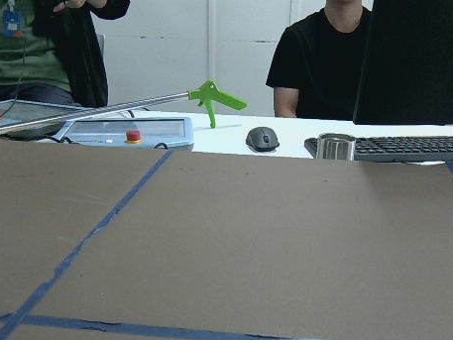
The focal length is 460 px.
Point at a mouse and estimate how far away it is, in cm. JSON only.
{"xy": [262, 139], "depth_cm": 103.5}
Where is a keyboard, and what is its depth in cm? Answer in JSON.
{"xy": [379, 149], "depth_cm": 99.7}
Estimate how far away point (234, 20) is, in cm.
237.2
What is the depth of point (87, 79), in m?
1.66
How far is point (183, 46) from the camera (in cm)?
243.7
